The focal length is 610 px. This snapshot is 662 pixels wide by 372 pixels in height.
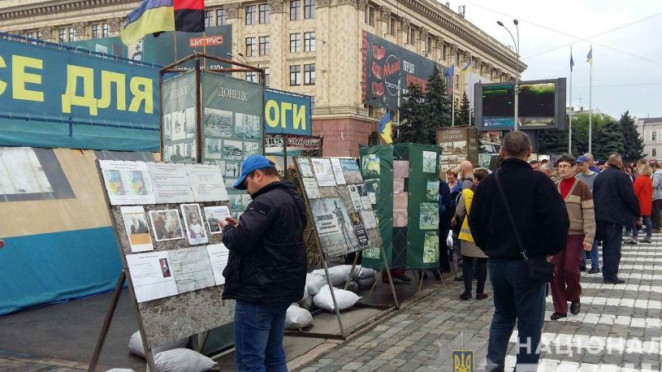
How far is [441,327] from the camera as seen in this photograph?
22.6ft

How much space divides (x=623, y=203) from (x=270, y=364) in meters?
6.99

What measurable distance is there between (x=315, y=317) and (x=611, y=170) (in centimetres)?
520

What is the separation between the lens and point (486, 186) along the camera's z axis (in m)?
4.66

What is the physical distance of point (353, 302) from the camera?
319 inches

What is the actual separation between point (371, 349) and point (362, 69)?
157 feet

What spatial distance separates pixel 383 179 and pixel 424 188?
24.4 inches

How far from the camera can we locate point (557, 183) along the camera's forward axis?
9.93 metres

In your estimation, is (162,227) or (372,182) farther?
(372,182)

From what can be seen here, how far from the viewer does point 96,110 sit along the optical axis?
10572 millimetres

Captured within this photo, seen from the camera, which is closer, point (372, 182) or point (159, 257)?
point (159, 257)

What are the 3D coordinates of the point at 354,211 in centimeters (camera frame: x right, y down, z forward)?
(31, 33, 794)

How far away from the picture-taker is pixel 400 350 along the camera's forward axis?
6.10 metres

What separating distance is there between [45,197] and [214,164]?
414cm

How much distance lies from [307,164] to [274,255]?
3530mm

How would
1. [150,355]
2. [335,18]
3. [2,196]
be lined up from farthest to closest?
[335,18] > [2,196] > [150,355]

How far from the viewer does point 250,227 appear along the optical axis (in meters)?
3.75

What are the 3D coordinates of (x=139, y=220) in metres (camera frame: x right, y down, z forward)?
(-1.40, 0.25, 4.56)

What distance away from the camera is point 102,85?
10714 millimetres

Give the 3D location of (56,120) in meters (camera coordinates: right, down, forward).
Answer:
(-4.35, -1.04, 9.87)

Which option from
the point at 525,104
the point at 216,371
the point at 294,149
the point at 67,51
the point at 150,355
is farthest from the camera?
the point at 525,104

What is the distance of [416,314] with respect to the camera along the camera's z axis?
766cm

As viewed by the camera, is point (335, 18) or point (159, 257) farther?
point (335, 18)
